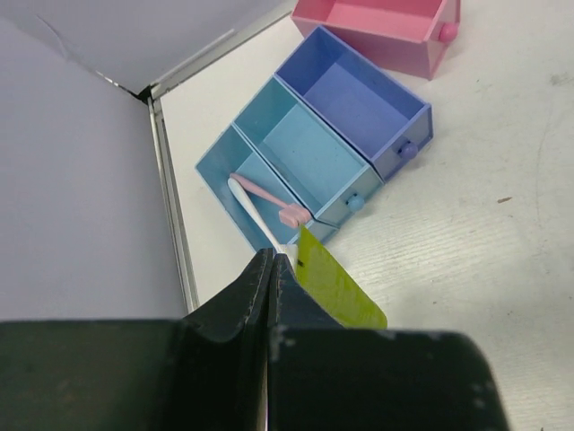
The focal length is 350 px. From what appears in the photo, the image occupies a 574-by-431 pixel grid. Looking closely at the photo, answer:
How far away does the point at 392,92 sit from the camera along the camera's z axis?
370 millimetres

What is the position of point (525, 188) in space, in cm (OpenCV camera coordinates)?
(23.5, -3.1, 34.2)

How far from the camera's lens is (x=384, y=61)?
15.96 inches

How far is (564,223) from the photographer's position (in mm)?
323

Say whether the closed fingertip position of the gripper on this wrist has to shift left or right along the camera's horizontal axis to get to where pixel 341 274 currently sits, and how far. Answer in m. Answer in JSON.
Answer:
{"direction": "right", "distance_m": 0.039}

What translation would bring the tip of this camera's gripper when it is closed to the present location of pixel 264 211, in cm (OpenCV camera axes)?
(-2.2, -2.8, 31.1)

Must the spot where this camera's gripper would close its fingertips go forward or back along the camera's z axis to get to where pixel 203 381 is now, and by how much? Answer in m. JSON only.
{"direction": "back", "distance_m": 0.103}

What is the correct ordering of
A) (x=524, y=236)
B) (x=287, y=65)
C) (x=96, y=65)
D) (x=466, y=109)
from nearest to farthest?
(x=524, y=236)
(x=466, y=109)
(x=287, y=65)
(x=96, y=65)

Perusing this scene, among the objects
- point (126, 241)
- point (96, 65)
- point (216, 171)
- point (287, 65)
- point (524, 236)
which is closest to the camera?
point (524, 236)

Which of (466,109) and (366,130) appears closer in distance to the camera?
(466,109)

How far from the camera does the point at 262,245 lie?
397 mm

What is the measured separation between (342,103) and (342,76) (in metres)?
0.036

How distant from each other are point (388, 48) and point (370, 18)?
3.76 inches

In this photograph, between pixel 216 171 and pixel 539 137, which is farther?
pixel 216 171

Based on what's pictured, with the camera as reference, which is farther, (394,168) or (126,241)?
(126,241)

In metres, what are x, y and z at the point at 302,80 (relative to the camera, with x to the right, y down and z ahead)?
(0.022, -0.174, 0.441)

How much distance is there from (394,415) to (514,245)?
376mm

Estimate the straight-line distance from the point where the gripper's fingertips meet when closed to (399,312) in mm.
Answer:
271

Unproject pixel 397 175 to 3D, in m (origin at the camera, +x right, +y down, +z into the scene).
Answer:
(0.127, -0.050, 0.399)

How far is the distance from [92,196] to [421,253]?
424mm

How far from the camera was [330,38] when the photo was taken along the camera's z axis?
1.276 ft

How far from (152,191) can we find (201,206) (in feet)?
0.405

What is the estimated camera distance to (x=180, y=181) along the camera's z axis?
1.777ft

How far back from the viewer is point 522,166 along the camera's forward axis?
0.346m

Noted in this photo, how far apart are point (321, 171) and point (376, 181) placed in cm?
7.9

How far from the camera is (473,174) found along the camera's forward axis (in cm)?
36.4

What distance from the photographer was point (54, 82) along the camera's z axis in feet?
1.589
